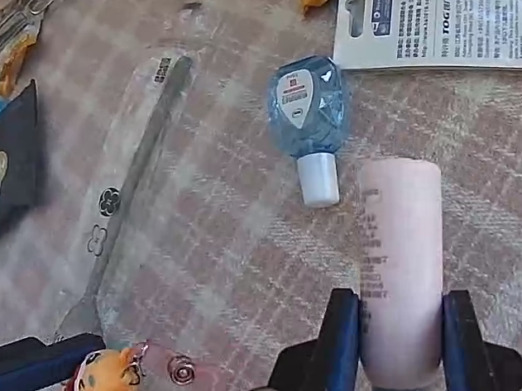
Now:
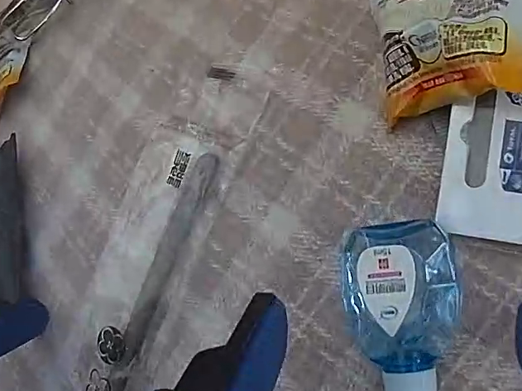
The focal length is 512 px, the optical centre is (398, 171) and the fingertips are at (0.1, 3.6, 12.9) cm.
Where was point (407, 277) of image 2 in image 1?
[308, 87]
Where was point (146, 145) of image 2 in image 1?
[138, 64]
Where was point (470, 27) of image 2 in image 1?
out of view
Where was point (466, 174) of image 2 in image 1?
[350, 30]
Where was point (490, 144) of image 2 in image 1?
[364, 9]
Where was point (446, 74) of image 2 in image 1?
out of view
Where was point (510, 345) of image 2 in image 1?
[388, 140]
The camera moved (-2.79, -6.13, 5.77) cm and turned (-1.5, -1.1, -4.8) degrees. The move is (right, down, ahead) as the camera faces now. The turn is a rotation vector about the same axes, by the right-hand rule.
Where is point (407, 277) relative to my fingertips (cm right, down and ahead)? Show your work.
Same point in image 1: (308, 87)
Lens distortion: small
Without the rotation = (308, 87) rotated by (1.5, 1.1, 4.8) degrees = (326, 67)
Parallax in y = 67 − 277 = -210 px
Pixels from centre = 67 − 171 = -104 px
Depth = (focal length × move down − pixels from centre × move ahead) ÷ parallax = (512 × (-6.13) − (-104) × 5.77) ÷ (-210) = (-3138.56 − (-600.08)) ÷ (-210) = -2538.48 ÷ (-210) = 12.1 cm
Right of the camera = (x − centre x) × depth ÷ focal length = (407 − 398) × 12.1 ÷ 512 = 0.2 cm
Down from the camera = (y − centre y) × depth ÷ focal length = (277 − 171) × 12.1 ÷ 512 = 2.5 cm
Offset = (right, down, depth) − fingertips = (0.2, 2.5, 12.1) − (0.1, 3.6, 12.9) = (0.1, -1.1, -0.8) cm
Would closing now pinch that exact spot? maybe
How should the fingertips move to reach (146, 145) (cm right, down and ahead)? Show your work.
Same point in image 1: (138, 64)
Lens distortion: too large to triangulate
Depth by eye ≈ 17.6 cm
Right of the camera ≈ -9.5 cm
Down from the camera ≈ -1.0 cm
Offset = (right, down, depth) − fingertips = (-9.5, -1.0, 17.6) − (0.1, 3.6, 12.9) = (-9.6, -4.6, 4.7) cm
Would closing now pinch that exact spot? no
